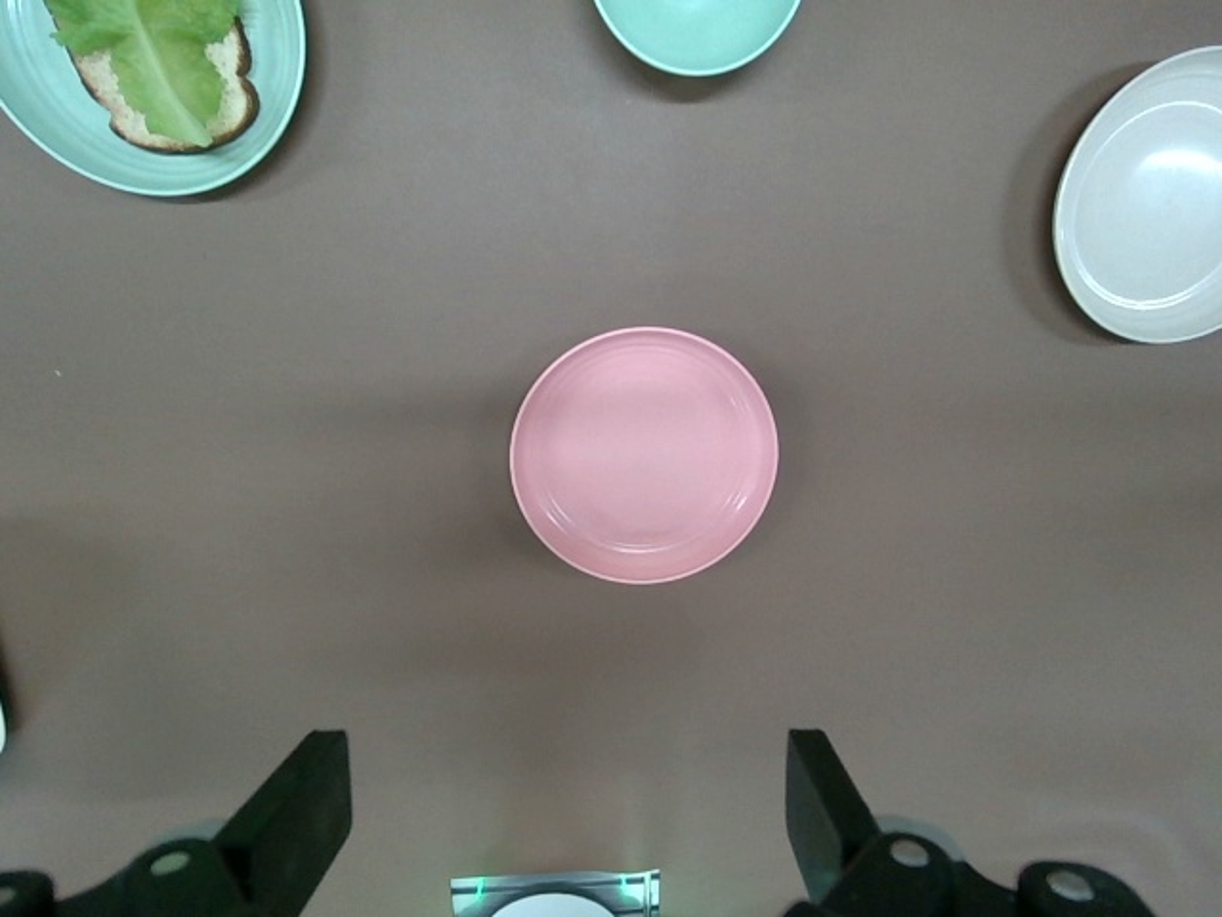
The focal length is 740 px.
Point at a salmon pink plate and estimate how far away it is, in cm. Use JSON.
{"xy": [646, 453], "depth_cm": 56.8}
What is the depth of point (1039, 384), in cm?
57.3
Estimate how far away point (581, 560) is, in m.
0.571
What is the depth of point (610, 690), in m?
0.629
